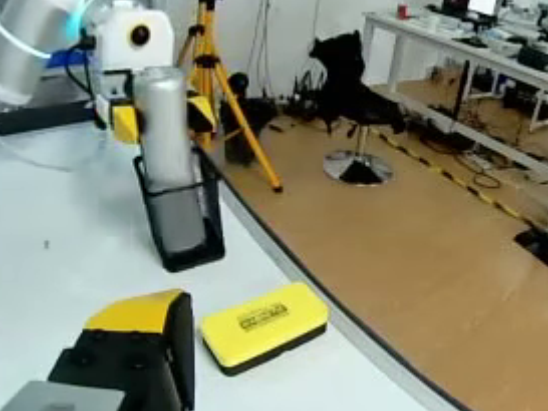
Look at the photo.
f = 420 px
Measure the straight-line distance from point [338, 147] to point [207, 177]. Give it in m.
The distance is about 2.152m.

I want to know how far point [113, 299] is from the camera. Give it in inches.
It's 15.7in away.

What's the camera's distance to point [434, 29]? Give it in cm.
That's 198.1cm.

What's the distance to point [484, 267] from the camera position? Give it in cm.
Maybe 159.1cm.

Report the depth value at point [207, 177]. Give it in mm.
Point [207, 177] sits about 439mm away.

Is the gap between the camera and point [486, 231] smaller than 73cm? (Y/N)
N

